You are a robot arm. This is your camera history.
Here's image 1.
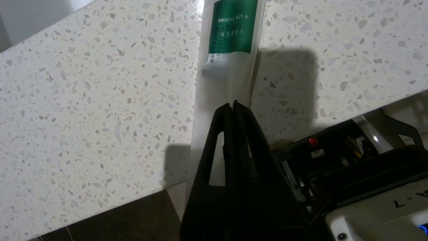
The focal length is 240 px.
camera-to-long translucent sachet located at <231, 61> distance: 13 cm.
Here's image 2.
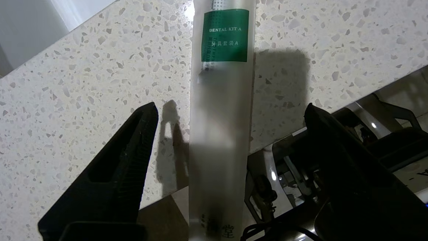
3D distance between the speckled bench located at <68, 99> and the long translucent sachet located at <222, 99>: 11 cm.
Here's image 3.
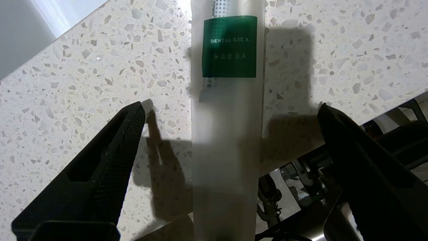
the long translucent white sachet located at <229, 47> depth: 11 cm.
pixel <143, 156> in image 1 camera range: 16 cm.
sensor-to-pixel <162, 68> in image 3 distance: 13 cm.
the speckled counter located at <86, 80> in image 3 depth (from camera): 14 cm.
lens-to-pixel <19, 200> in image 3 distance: 16 cm.
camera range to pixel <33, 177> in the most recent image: 15 cm.
